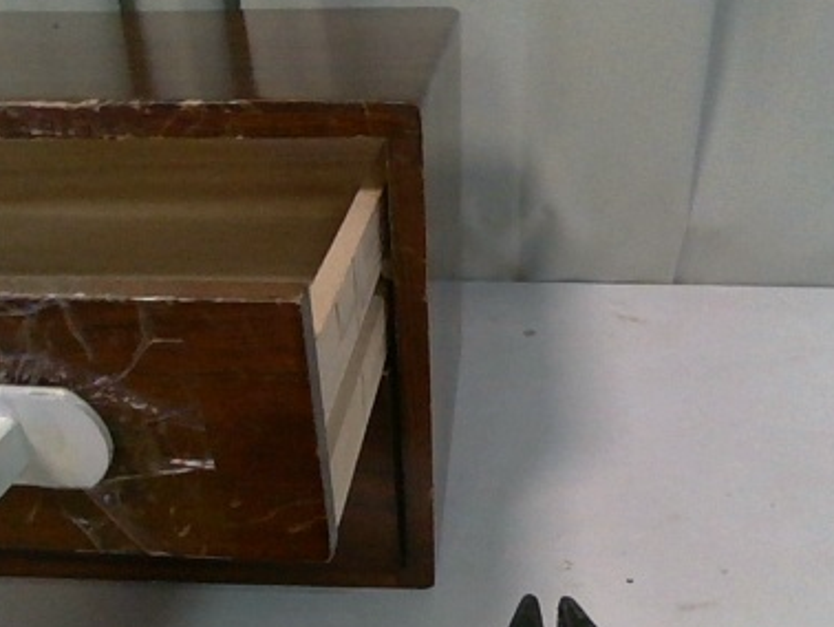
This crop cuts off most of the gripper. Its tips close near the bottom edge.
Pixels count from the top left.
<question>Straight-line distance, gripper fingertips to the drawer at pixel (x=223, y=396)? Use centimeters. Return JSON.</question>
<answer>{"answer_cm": 13}</answer>
